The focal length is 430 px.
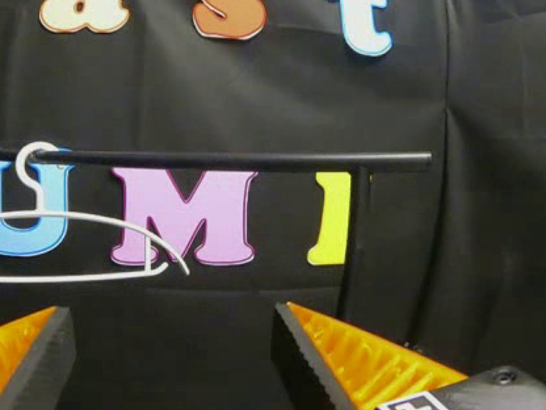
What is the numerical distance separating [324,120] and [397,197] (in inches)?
12.55

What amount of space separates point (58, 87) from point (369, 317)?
1.108 metres

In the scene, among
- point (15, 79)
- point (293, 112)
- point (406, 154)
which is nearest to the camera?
point (406, 154)

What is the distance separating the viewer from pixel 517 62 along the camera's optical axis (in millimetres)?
961

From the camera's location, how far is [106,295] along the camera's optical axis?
3.112ft

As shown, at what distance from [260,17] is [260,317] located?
0.884 metres

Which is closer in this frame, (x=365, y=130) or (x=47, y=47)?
(x=47, y=47)

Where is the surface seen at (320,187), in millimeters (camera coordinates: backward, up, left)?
(-1077, 48, -124)

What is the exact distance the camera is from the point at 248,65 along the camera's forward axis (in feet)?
3.315

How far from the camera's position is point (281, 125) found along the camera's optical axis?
1038 millimetres

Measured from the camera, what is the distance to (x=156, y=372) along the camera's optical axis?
100.4 cm

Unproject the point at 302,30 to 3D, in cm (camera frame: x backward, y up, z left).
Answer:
(-103.1, 51.3, -9.7)

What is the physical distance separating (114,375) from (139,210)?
0.510 metres

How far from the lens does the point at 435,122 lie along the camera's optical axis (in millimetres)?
1144

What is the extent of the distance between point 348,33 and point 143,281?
0.908 metres

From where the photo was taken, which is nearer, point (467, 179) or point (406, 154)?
point (406, 154)

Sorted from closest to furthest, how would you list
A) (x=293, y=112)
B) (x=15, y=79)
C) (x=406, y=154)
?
(x=406, y=154) → (x=15, y=79) → (x=293, y=112)

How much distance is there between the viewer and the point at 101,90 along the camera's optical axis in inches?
35.56

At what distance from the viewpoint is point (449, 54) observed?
1.145m

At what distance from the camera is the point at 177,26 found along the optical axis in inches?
37.30

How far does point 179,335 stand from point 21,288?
1.363 ft

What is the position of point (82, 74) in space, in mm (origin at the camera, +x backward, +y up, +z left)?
(-883, 349, 452)

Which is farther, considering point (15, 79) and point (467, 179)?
point (467, 179)
